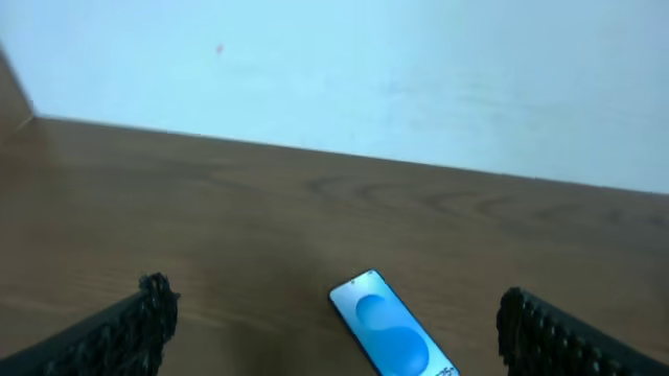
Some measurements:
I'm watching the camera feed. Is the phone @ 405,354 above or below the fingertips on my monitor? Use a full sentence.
In the picture, the phone @ 405,354 is below the fingertips.
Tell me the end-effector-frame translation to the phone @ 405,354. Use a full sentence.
You'd move 7.3 centimeters to the right, 24.7 centimeters down and 17.6 centimeters forward.
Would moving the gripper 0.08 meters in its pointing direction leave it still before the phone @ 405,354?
Yes.
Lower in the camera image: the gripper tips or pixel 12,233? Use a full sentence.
In the camera image, the gripper tips appear lower than pixel 12,233.
